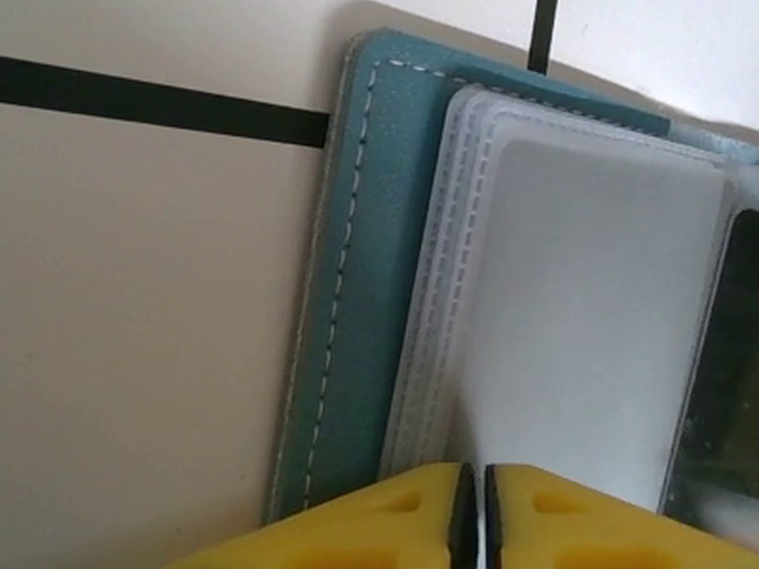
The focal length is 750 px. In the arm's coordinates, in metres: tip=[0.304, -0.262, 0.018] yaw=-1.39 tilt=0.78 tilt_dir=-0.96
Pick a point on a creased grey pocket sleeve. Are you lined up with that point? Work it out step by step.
Creased grey pocket sleeve: pixel (592, 277)
Going straight down, the gripper lands at: (424, 467)
Offset right in the picture: about 0.021 m
Offset up in the picture: about 0.026 m
Picture right, in the arm's axes = (cos(yaw), sin(yaw)) = (cos(-1.39), sin(-1.39)) = (0.180, -0.984)
Picture up, in the arm's axes = (-sin(yaw), cos(yaw)) = (0.984, 0.180)
Move = offset right * picture right + offset up * picture up = 0.021 * (0.180, -0.984) + 0.026 * (0.984, 0.180) = (0.029, -0.016) m
Goal = tip + move = (0.304, -0.262) + (0.029, -0.016) = (0.333, -0.278) m
Distance to move = sqrt(0.029^2 + (-0.016)^2) = 0.033 m
Lined up (within 0.02 m)? 0.033 >= 0.02, so no
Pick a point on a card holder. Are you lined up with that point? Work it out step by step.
Card holder: pixel (359, 258)
Going straight down, the gripper lands at: (424, 467)
Offset right in the picture: about -0.012 m
Offset up in the picture: about 0.032 m
Picture right, in the arm's axes = (cos(yaw), sin(yaw)) = (cos(-1.39), sin(-1.39)) = (0.180, -0.984)
Picture up, in the arm's axes = (-sin(yaw), cos(yaw)) = (0.984, 0.180)
Move = offset right * picture right + offset up * picture up = -0.012 * (0.180, -0.984) + 0.032 * (0.984, 0.180) = (0.029, 0.018) m
Goal = tip + move = (0.304, -0.262) + (0.029, 0.018) = (0.333, -0.244) m
Distance to move = sqrt(0.029^2 + 0.018^2) = 0.034 m
Lined up (within 0.02 m)? 0.034 >= 0.02, so no
